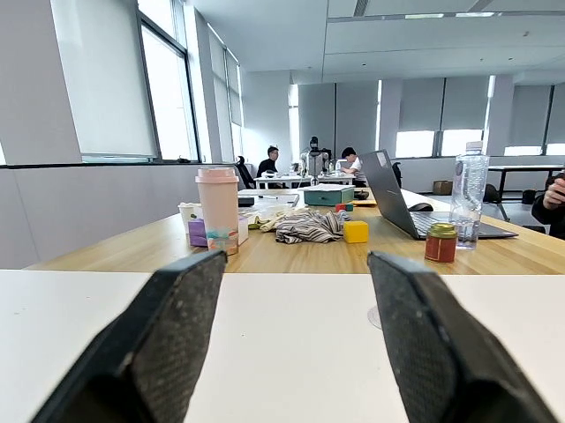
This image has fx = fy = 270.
[request] Give the true size of the bottle along its longest axis.
(A) 32 cm
(B) 21 cm
[reply] (B)
[request] What distance is the cup from the camera at?
(A) 107 cm
(B) 52 cm
[reply] (B)
